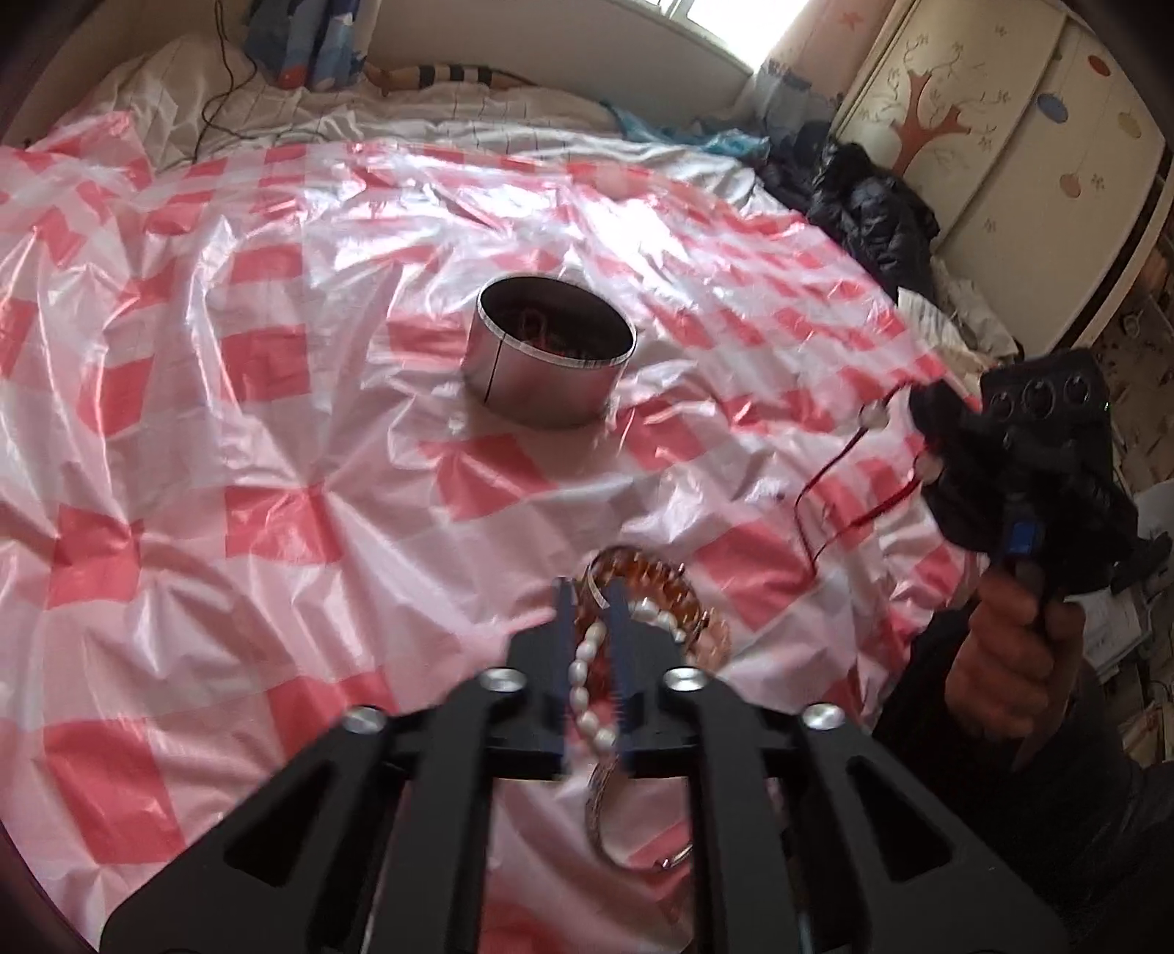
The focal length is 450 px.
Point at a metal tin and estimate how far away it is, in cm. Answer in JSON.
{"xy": [532, 385], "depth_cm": 24.3}
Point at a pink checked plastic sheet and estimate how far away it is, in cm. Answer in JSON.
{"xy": [266, 518], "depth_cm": 16.8}
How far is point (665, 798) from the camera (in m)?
0.143
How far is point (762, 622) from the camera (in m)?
0.212
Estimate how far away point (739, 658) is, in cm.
20.0
